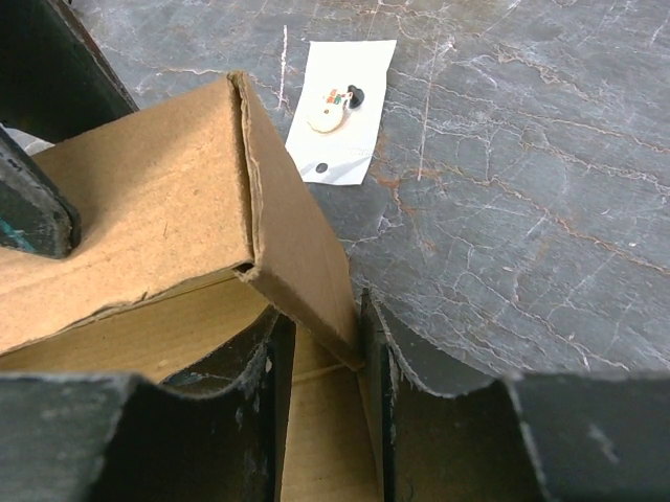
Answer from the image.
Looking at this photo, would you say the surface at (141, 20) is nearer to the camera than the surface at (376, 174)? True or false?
false
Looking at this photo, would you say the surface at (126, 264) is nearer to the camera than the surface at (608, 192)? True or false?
true
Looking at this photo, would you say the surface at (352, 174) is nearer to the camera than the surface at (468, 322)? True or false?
false
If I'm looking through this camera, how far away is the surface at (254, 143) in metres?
0.084 metres
